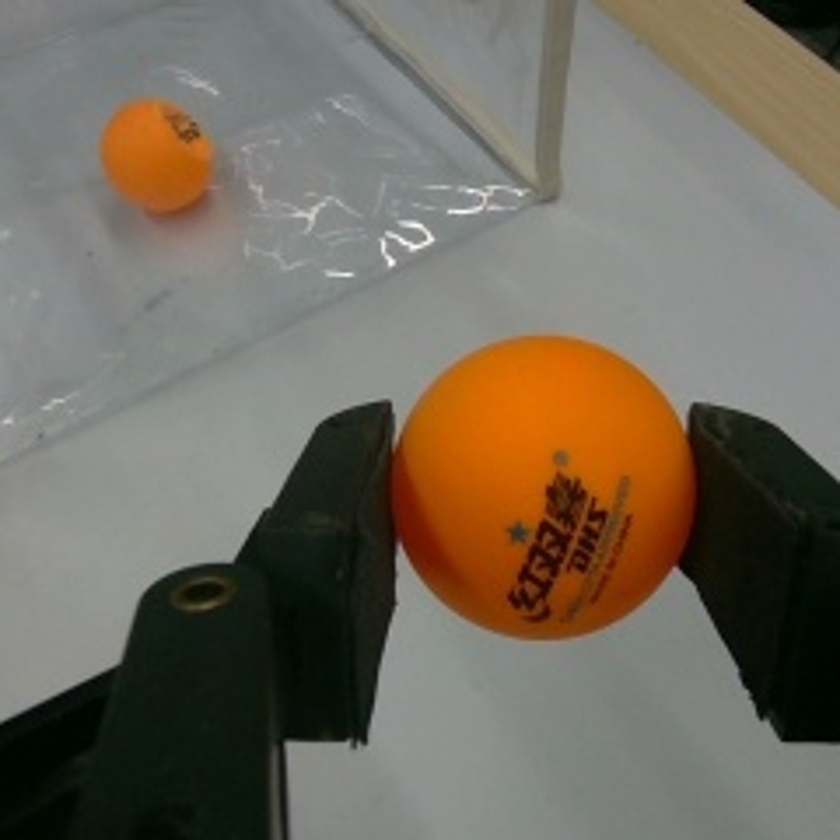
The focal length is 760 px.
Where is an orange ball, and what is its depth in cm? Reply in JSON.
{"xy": [544, 470], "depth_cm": 7.2}
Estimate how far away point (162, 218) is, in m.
0.30
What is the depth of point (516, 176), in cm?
31.9
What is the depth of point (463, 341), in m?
0.28
